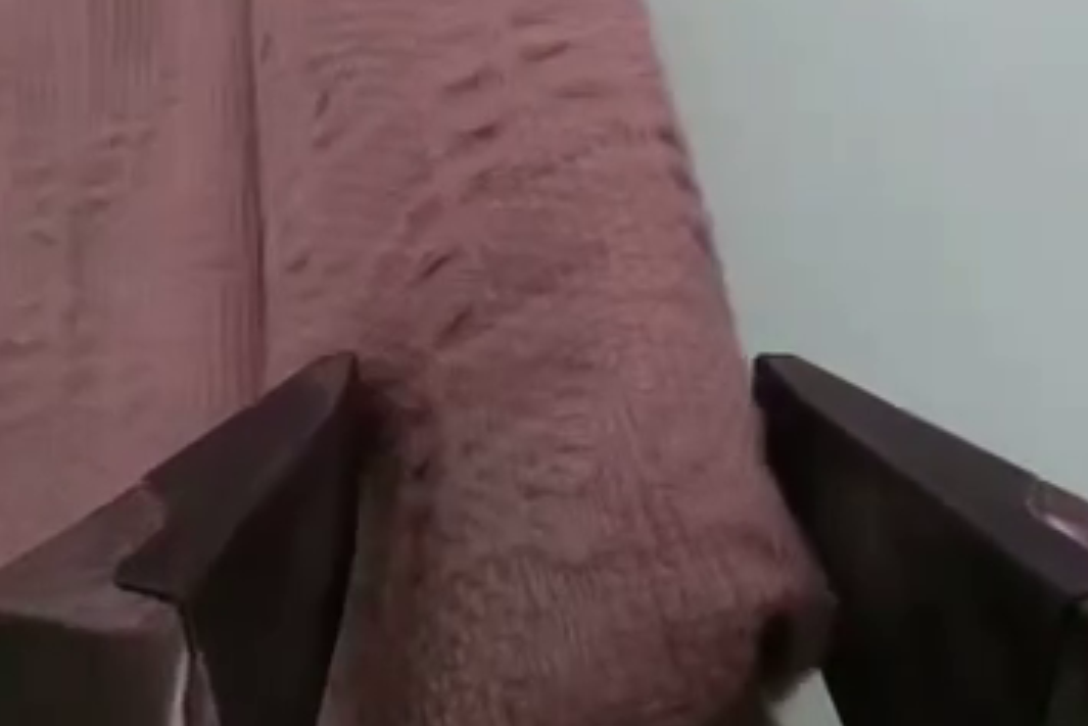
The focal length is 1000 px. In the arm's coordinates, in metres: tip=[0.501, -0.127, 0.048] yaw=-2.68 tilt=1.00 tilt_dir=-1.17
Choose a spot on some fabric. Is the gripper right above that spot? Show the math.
Fabric: at (68, 71)
Spot straight below the gripper: (554, 407)
Error right in the picture ≈ -0.078 m
Error up in the picture ≈ 0.078 m
Picture right, in the arm's axes = (cos(yaw), sin(yaw)) = (cos(-2.68), sin(-2.68)) = (-0.895, -0.445)
Picture up, in the arm's axes = (-sin(yaw), cos(yaw)) = (0.445, -0.895)
Move = error right · picture right + error up · picture up = -0.078 · (-0.895, -0.445) + 0.078 · (0.445, -0.895) = (0.105, -0.035) m
Target = tip + move = (0.501, -0.127) + (0.105, -0.035) = (0.606, -0.162) m
Distance to move = √(0.105² + (-0.035)²) = 0.111 m
Lined up (within 0.02 m)? 0.111 ≥ 0.02, so no
